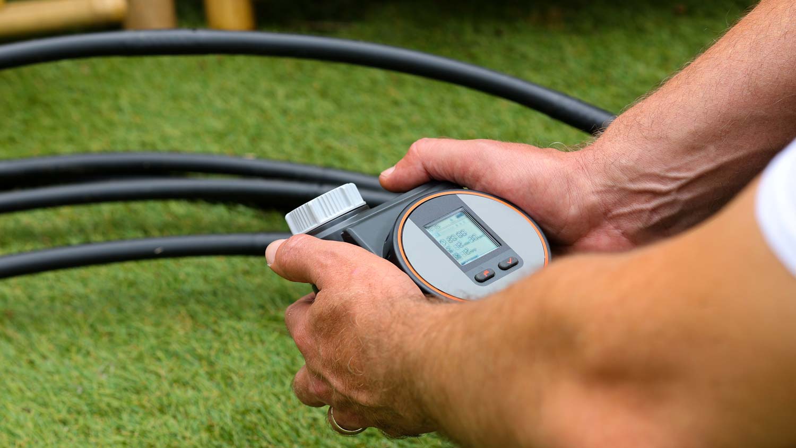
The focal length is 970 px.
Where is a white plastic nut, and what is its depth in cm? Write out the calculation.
Location: (324, 208)
Edges: (287, 226), (358, 192)
Size in pixels = sqrt((358 - 287)**2 + (226 - 192)**2) = 79 px
Real size ~ 3.9 cm
Distance from the camera = focal length * real size / size in pixels = 970 * 3.9 / 79 = 47.9 cm
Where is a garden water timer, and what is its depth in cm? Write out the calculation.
Location: (433, 234)
Edges: (287, 213), (547, 256)
Size in pixels = sqrt((547 - 287)**2 + (256 - 213)**2) = 264 px
Real size ~ 13.2 cm
Distance from the camera = focal length * real size / size in pixels = 970 * 13.2 / 264 = 48.5 cm
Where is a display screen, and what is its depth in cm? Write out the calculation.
Location: (461, 236)
Edges: (433, 222), (490, 251)
Size in pixels = sqrt((490 - 433)**2 + (251 - 222)**2) = 64 px
Real size ~ 3.2 cm
Distance from the camera = focal length * real size / size in pixels = 970 * 3.2 / 64 = 48.5 cm
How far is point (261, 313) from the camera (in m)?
0.66
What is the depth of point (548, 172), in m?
0.53
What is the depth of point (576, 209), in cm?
53.0
